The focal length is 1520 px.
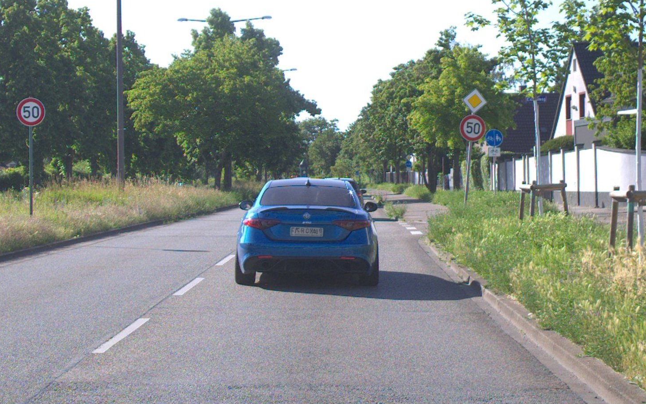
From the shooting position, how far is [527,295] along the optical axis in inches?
664

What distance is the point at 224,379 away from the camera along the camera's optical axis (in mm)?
11044

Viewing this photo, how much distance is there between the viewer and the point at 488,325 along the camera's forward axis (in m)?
15.5

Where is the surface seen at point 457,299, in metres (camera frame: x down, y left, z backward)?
(1.18, -1.65, -18.61)

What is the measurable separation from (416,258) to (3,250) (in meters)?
7.12

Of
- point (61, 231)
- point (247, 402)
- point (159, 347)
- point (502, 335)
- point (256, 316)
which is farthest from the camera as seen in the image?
point (61, 231)

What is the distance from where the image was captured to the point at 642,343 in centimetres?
1039

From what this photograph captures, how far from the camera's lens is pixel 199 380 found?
11.0 m

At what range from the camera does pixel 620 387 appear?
10.3m

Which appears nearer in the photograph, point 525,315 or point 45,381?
point 45,381

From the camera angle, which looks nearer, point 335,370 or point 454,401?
point 454,401

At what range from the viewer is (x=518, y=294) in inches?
686

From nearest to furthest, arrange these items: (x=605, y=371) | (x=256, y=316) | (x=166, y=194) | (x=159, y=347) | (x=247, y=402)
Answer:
(x=247, y=402), (x=605, y=371), (x=159, y=347), (x=256, y=316), (x=166, y=194)

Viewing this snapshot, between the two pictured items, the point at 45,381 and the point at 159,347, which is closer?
the point at 45,381

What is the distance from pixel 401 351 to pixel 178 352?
191cm

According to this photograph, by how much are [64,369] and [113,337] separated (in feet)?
7.60

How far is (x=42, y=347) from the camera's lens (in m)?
13.0

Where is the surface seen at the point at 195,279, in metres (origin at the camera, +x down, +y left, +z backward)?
(1.06, 1.77, -21.07)

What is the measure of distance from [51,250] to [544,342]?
16024 mm

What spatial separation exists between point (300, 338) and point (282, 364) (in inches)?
74.6

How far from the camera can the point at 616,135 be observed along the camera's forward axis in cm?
5140

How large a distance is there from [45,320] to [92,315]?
723 mm

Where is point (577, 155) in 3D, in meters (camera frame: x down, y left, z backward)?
(-1.74, -9.62, -57.68)
